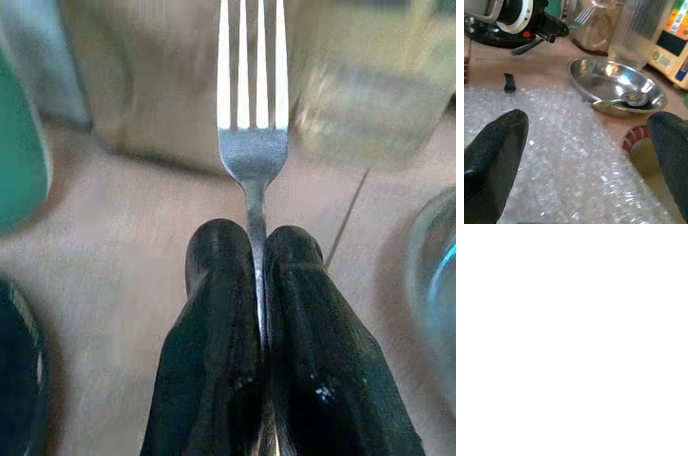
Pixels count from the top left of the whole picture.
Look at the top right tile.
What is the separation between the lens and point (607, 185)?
6.03 inches

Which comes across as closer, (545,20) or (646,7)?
(545,20)

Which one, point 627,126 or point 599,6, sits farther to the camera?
point 599,6

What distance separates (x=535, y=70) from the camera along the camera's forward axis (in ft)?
1.048

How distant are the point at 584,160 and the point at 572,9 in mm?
463

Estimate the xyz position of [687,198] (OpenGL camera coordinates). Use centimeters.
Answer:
(4.2, -3.3, -7.0)

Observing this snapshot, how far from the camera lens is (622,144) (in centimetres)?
23.0

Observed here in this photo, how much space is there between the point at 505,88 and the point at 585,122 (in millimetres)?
113

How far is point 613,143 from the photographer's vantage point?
19.9cm

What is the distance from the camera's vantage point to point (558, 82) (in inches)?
11.98

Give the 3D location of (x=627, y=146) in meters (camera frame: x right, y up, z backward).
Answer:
(0.065, -0.043, -0.235)

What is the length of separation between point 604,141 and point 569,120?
0.150 ft

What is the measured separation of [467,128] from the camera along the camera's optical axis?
16.8 centimetres

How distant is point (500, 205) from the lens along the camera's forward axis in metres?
0.067

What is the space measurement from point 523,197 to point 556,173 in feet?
0.103

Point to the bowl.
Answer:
(616, 86)

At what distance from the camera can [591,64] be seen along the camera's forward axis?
346 mm

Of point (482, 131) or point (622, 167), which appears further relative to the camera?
point (622, 167)
